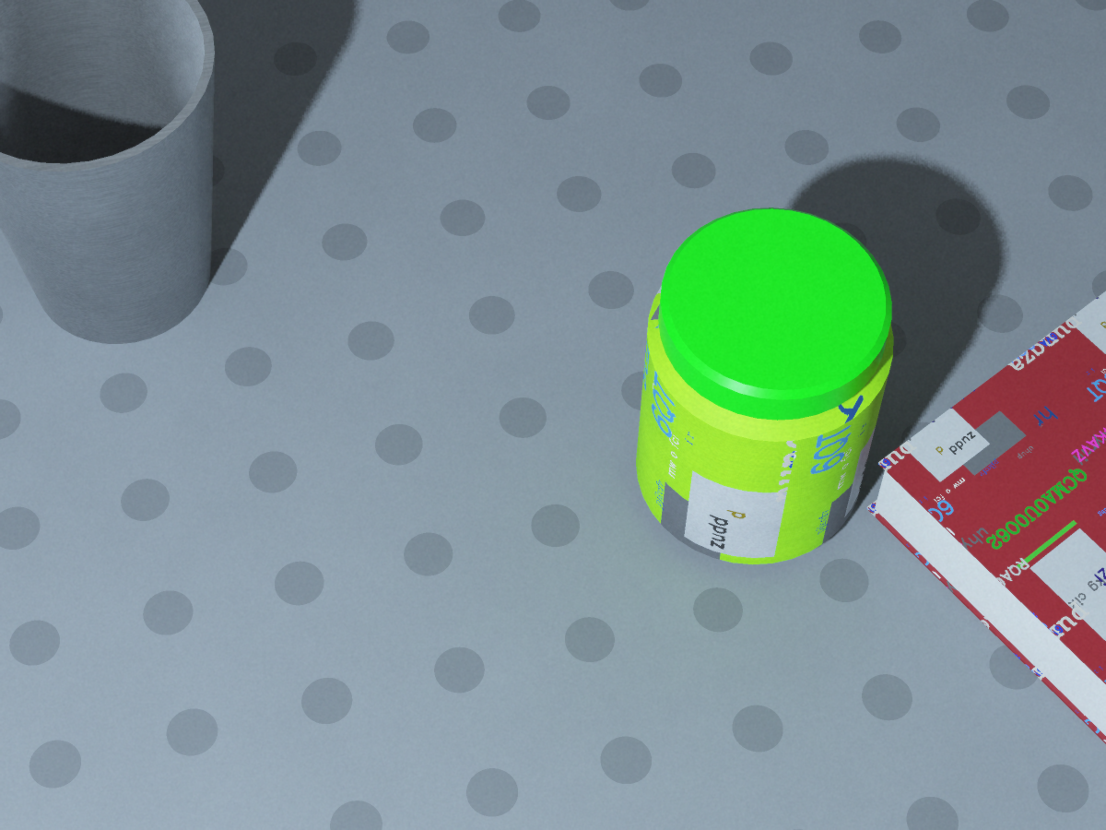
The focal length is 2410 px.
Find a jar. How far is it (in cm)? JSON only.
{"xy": [762, 385], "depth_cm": 67.7}
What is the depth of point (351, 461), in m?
0.78
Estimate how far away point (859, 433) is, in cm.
70.9
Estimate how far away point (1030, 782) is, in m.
0.72
